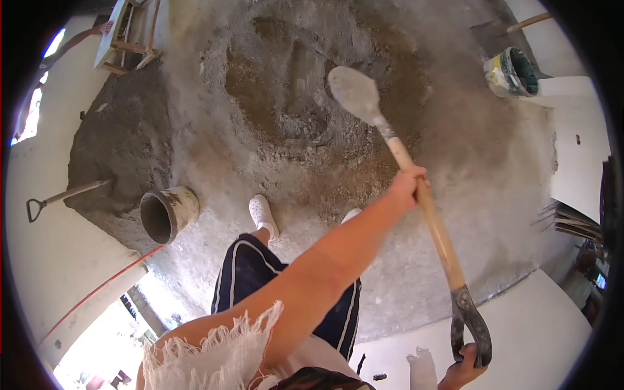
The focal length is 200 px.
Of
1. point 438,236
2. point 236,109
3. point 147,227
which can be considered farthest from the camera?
point 147,227

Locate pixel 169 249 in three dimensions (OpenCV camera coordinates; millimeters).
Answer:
(-1169, 347, 1310)

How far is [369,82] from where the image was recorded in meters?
0.554

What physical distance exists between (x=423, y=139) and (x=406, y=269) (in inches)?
31.59

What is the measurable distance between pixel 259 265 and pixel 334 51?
1.011 metres

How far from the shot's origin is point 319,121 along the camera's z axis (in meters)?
0.863

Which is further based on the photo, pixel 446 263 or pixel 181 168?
pixel 181 168

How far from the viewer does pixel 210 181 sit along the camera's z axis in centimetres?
109.7

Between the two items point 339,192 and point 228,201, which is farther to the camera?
point 228,201

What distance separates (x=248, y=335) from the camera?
0.125 metres

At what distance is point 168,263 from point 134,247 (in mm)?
461

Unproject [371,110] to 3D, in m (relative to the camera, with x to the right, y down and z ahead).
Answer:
(0.197, -0.323, 0.589)

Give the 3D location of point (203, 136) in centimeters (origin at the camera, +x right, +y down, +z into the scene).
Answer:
(-64.3, -42.1, 101.0)

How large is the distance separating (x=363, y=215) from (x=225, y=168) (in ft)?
3.131

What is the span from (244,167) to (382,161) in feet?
2.300

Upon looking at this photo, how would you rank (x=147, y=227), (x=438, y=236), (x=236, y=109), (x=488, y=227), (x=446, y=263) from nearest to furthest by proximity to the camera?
(x=446, y=263) → (x=438, y=236) → (x=236, y=109) → (x=147, y=227) → (x=488, y=227)

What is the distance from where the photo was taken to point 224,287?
1.678 ft

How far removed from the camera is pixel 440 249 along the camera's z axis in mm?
333

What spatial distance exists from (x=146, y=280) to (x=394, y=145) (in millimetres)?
2613

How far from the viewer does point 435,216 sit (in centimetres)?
36.2

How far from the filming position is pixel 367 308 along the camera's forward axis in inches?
48.87

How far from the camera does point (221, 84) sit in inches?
30.30

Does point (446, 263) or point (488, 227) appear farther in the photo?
point (488, 227)
